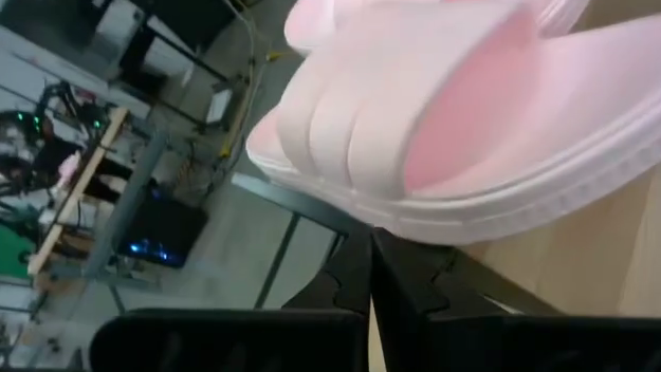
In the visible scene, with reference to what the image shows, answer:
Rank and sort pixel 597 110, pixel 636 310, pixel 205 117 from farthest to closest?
pixel 205 117 → pixel 636 310 → pixel 597 110

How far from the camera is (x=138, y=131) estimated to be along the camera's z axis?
2736 millimetres

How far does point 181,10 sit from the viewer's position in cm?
367.5

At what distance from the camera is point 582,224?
0.252 meters

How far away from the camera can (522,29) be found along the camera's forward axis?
0.132 meters

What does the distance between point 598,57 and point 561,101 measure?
2.1 centimetres

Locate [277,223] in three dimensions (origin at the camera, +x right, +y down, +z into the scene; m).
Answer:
(-0.309, 0.220, 2.011)

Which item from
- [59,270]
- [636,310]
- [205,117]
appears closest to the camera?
[636,310]

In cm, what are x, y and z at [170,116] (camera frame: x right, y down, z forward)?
(-156.3, -67.9, 336.3)

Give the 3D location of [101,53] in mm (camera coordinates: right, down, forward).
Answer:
(-1817, -1052, 2715)

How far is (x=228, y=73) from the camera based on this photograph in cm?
348.9

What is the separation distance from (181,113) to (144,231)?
127.5 centimetres

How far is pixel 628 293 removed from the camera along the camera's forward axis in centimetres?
21.8

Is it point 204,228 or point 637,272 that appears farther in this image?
point 204,228

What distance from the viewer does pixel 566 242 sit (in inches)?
10.01

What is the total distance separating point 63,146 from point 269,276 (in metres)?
1.941

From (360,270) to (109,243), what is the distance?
9.227ft

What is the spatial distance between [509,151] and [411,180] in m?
0.038

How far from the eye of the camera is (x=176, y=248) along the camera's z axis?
255.9 cm

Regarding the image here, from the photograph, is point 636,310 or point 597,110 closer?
point 597,110

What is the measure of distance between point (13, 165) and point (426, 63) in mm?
3271

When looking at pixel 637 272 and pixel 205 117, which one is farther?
pixel 205 117

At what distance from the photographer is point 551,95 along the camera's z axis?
131 millimetres
